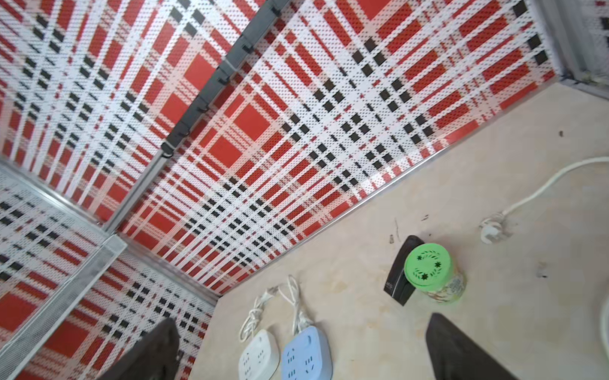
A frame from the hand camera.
- the spot at pixel [296, 92] distance to camera (inches): 23.0
- the spot at pixel [28, 155] distance to camera (inches): 28.3
- the spot at pixel [519, 288] distance to camera (inches): 12.5
- the spot at pixel [556, 137] distance to camera (inches): 15.9
- the spot at pixel [387, 224] distance to camera (inches): 22.0
